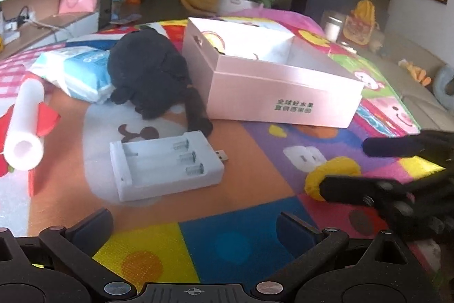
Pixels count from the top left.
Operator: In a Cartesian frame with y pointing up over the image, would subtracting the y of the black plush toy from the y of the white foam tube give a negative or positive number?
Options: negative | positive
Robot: negative
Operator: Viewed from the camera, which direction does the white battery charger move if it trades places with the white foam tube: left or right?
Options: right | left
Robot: left
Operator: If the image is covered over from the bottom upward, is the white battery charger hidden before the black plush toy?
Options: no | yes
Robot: yes
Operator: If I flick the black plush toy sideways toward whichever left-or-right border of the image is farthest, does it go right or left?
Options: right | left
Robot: right
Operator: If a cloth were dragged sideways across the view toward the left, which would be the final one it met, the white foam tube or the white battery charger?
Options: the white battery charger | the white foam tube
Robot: the white foam tube
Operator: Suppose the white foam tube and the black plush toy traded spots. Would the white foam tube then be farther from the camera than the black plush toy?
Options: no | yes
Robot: yes
